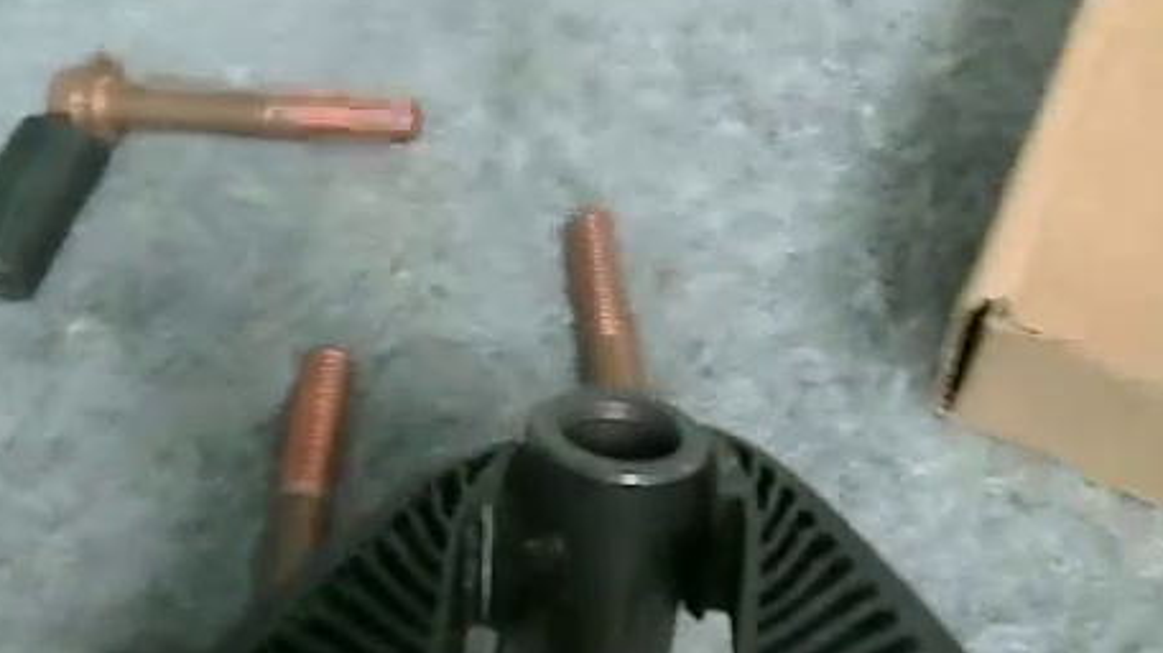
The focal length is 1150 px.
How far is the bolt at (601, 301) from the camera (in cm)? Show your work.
Actual size ≈ 1.1 cm
Endpoints: (569, 307), (629, 296)
Size in the image = √((629 - 569)² + (307 - 296)²) = 61 px
Distance from the camera = focal length × actual size / size in the image = 1150 × 1.1 / 61 = 20.7 cm
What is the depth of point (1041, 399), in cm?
17.9
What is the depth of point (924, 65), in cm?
24.5
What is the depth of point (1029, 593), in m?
0.182
